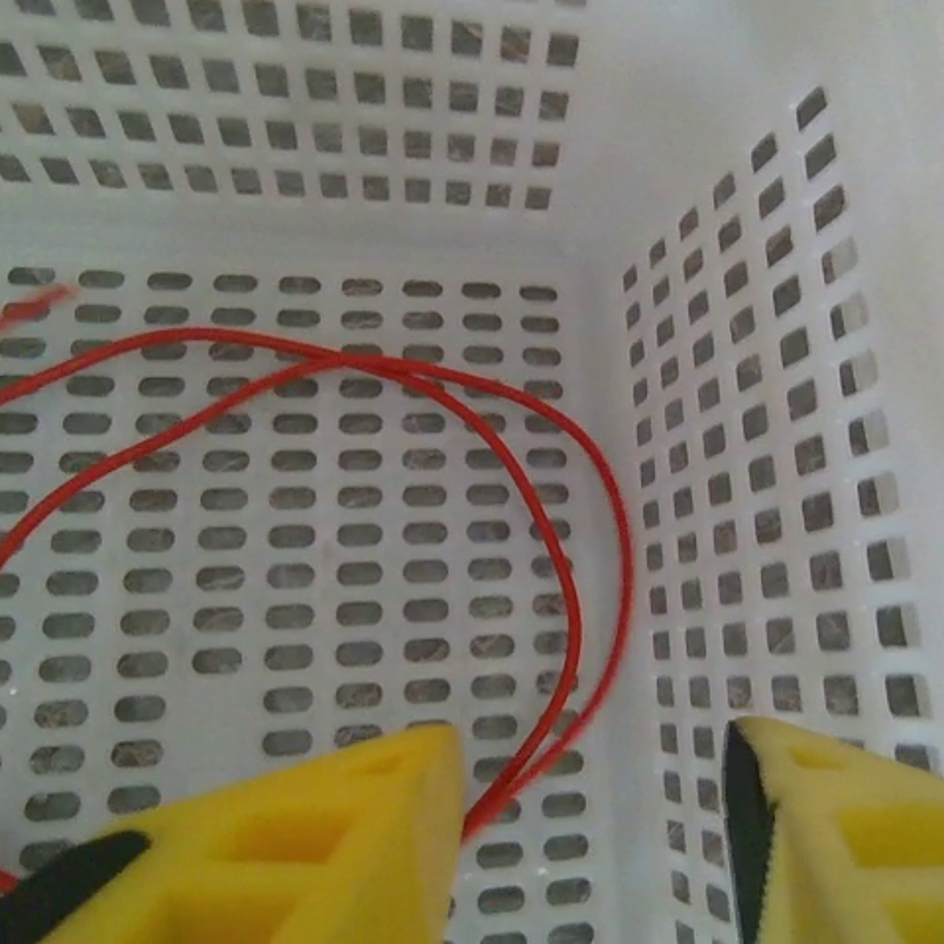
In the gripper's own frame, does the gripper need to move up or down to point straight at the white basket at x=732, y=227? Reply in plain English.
The gripper should go up.
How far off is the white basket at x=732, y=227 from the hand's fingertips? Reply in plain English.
0.113 m.
